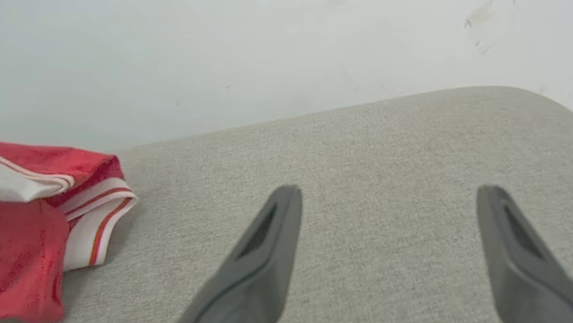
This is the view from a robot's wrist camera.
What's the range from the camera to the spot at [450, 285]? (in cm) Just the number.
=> 22.5
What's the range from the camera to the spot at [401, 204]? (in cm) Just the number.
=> 28.9
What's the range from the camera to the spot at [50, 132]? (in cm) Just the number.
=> 65.6
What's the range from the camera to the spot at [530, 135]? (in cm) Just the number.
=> 34.3
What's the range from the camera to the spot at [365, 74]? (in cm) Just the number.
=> 63.5
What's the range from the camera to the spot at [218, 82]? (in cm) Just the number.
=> 63.4
